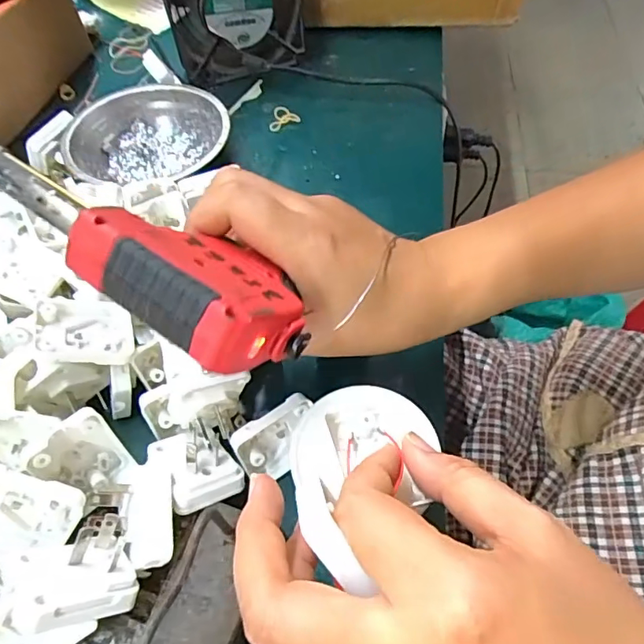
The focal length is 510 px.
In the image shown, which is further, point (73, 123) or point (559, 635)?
point (73, 123)

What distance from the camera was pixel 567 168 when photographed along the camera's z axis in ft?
4.895

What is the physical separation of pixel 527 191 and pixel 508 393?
1.276m

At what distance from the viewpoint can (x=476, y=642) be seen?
13.0cm

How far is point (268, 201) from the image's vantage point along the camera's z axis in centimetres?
22.7

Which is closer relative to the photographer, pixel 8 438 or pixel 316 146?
pixel 8 438

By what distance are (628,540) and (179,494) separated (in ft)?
0.800

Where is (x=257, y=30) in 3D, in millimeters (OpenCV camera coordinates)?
(-59, -267, 466)

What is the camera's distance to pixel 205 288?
0.597 feet

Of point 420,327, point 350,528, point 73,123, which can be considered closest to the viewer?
point 350,528

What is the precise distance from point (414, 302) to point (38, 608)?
203mm

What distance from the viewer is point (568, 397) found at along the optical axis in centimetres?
36.3

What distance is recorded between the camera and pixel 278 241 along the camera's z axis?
22.1 cm

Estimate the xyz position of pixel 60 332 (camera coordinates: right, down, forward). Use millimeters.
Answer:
(-141, 6, 275)

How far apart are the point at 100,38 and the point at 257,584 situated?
583 millimetres

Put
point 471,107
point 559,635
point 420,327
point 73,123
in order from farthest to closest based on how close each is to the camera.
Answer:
1. point 471,107
2. point 73,123
3. point 420,327
4. point 559,635

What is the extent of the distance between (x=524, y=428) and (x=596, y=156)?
57.29 inches

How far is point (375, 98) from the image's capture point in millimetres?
466

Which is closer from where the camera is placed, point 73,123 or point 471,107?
point 73,123

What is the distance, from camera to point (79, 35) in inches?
19.82

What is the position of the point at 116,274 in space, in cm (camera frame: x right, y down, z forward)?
(-7.6, -1.8, 18.9)

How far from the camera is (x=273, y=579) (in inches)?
5.97

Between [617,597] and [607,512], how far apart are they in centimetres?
17.2
